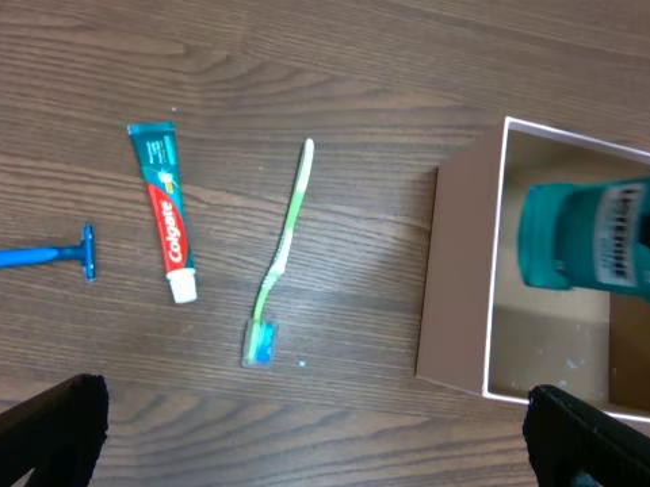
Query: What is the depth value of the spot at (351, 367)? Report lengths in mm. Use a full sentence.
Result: The spot at (351, 367) appears at a camera distance of 351 millimeters.
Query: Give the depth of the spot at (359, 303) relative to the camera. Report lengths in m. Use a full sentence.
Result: The estimated depth of the spot at (359, 303) from the camera is 0.362 meters.
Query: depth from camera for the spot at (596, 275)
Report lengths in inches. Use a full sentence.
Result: Along the camera's viewing axis, the spot at (596, 275) is 10.0 inches out.
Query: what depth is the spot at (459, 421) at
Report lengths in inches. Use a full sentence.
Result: The camera sees the spot at (459, 421) at a depth of 14.2 inches.
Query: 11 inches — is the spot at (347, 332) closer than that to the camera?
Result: nope
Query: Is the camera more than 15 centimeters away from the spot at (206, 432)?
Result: yep
